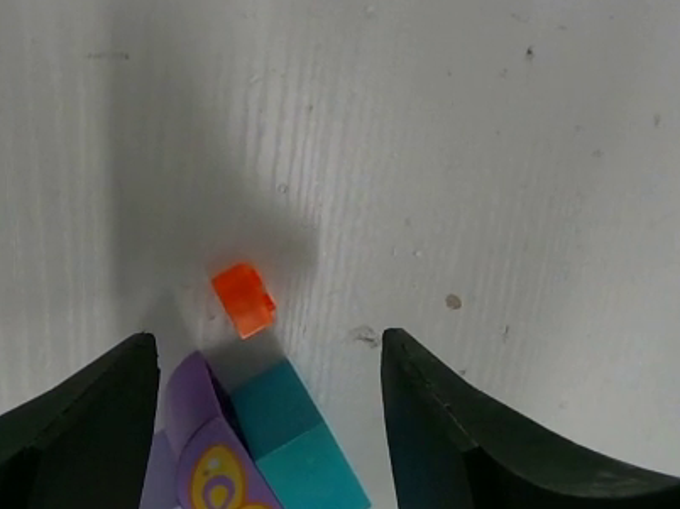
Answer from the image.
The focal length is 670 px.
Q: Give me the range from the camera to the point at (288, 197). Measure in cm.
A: 16.7cm.
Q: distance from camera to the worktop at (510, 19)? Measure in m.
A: 0.172m.
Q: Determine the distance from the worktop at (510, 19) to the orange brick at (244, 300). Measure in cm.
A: 9.7cm.
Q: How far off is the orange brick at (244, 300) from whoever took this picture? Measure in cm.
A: 16.6cm.
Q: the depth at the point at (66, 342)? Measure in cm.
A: 16.0cm.
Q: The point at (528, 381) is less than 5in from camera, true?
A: No.
